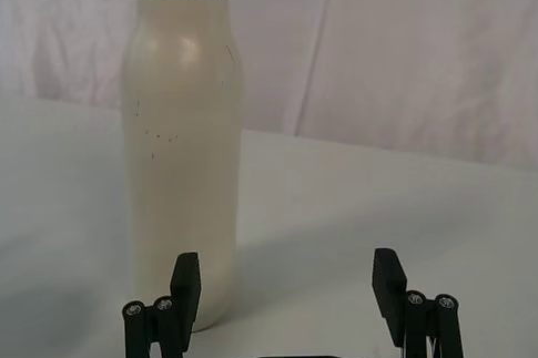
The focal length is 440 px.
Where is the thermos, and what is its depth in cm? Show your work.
Position in the image: (182, 156)
Endpoints: (124, 136), (241, 136)
Size in pixels = 241 - 124 = 117 px
Real size ~ 6.4 cm
Distance from the camera = focal length * real size / size in pixels = 440 * 6.4 / 117 = 24.1 cm
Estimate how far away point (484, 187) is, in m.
0.47
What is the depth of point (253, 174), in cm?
47.1
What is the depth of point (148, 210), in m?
0.24
